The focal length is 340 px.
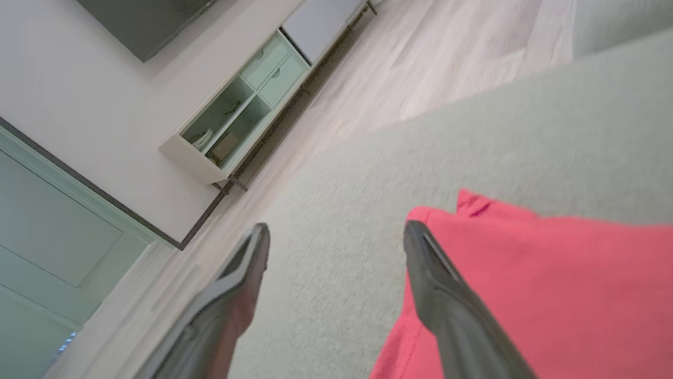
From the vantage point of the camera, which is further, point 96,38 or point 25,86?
point 96,38

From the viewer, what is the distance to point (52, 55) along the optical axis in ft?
5.789

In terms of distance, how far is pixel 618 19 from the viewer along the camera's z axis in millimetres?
361

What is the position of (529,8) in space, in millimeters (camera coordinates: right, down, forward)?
(676, -635, 1193)

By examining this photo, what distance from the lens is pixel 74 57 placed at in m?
1.826

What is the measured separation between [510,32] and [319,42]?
1.507 metres

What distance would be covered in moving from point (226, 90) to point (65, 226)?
4.543 feet

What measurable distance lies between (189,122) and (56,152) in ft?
2.530

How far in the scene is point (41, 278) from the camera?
2038mm

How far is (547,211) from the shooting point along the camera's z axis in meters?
0.192

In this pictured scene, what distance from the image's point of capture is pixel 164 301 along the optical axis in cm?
170.3

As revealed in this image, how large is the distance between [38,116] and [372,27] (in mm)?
2239

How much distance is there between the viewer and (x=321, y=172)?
489 mm

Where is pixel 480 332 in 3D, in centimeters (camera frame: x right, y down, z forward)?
(2.9, 2.9, 6.5)

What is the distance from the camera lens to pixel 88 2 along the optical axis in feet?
5.927

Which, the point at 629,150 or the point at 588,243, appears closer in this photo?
the point at 588,243

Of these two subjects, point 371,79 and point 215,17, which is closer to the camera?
point 371,79

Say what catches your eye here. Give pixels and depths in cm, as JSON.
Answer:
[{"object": "garment", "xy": [610, 315], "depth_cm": 10.9}]
